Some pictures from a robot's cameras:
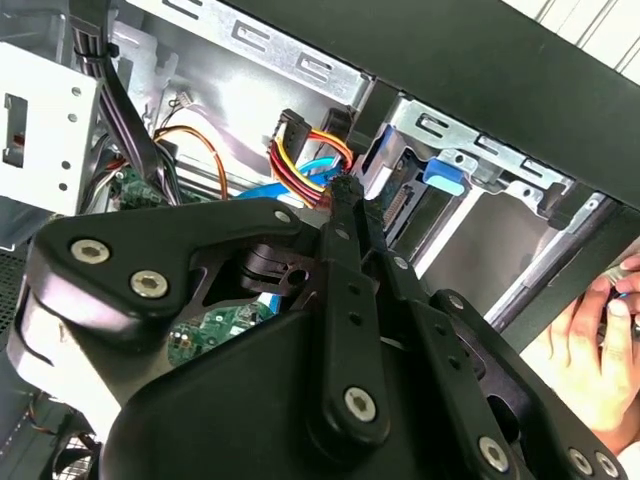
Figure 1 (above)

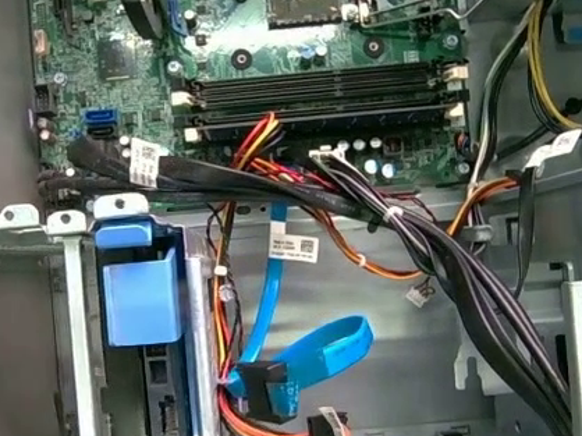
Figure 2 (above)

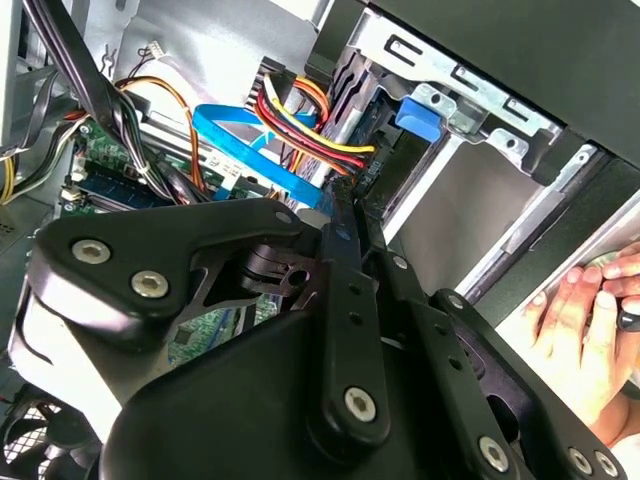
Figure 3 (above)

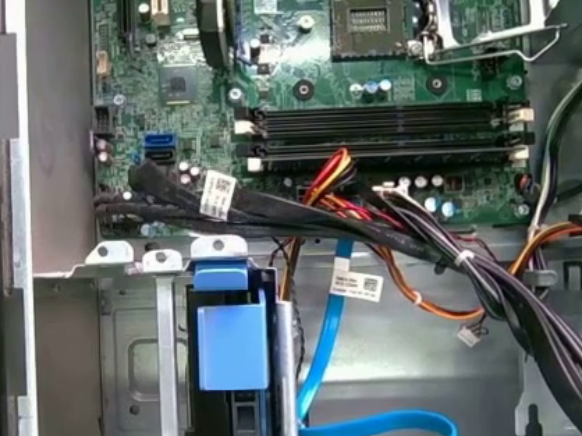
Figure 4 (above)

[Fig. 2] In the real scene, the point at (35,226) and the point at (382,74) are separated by 21.5 cm, point to point.
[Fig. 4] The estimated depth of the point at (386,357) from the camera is 32.7 cm.
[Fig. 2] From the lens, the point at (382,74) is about 32.0 cm away.
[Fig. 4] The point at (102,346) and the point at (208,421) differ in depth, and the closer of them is the point at (208,421).
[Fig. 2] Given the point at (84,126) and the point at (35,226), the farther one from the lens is the point at (84,126).
